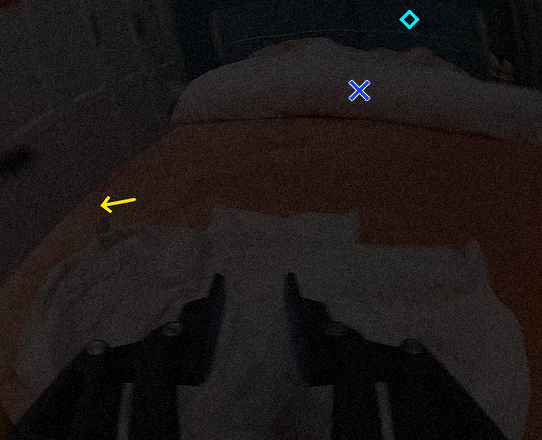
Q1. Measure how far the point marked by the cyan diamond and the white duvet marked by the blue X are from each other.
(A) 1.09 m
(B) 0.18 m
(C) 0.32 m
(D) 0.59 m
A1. A

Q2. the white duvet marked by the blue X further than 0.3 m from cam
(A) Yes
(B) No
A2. A

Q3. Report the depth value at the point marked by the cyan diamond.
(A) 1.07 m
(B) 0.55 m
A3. A

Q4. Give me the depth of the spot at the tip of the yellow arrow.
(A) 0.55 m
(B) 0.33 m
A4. A

